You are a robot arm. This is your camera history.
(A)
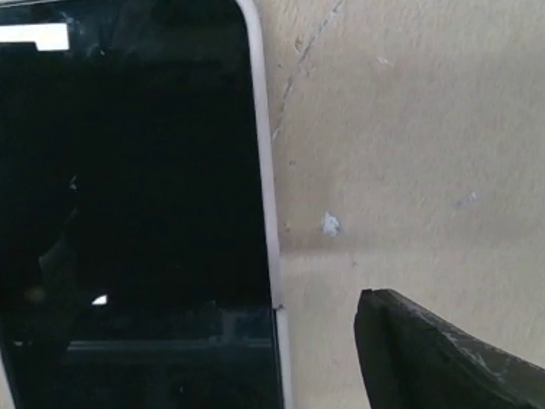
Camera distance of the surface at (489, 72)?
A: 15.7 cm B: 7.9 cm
A
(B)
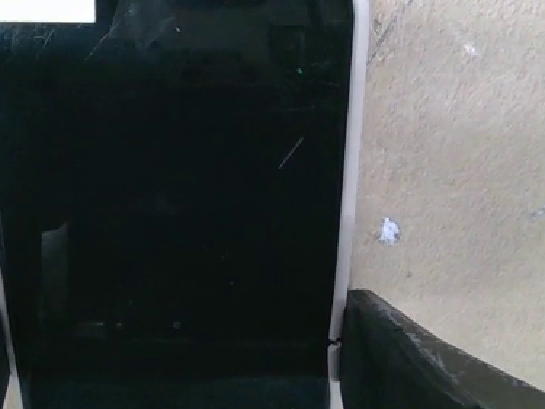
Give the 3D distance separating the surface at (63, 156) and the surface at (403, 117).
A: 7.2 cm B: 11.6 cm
A
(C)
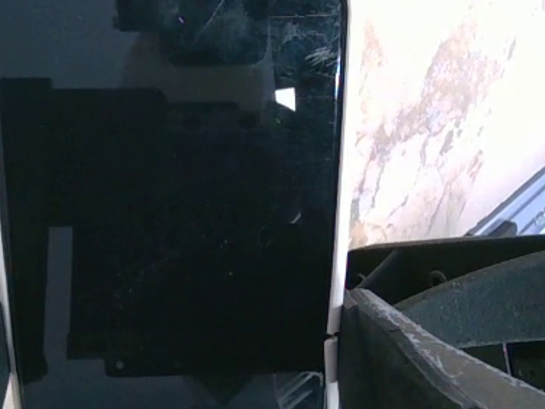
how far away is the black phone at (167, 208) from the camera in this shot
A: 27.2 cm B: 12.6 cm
B
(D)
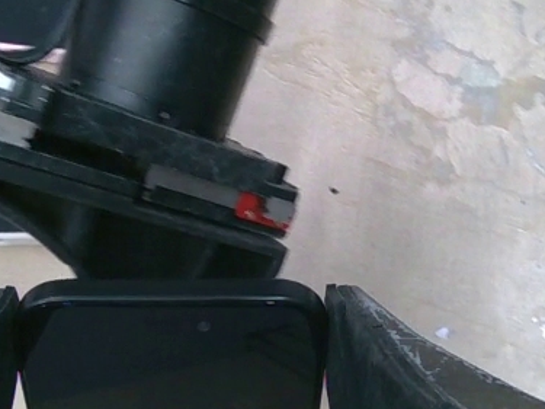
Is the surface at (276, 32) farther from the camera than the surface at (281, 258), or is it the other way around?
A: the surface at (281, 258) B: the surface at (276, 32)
B
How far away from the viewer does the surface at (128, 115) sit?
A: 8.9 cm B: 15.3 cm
B
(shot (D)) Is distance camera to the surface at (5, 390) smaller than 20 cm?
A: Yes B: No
A
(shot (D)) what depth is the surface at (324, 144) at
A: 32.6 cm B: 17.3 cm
A
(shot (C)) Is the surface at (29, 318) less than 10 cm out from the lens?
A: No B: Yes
A
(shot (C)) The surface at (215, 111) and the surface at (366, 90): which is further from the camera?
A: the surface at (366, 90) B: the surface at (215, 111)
A
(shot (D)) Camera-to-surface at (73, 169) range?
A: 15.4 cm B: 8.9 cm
A
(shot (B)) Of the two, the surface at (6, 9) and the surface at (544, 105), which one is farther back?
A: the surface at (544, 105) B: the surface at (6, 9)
A
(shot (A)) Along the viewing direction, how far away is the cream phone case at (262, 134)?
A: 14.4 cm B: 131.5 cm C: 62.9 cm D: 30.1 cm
A
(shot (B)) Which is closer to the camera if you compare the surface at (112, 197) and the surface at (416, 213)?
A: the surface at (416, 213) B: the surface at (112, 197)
B
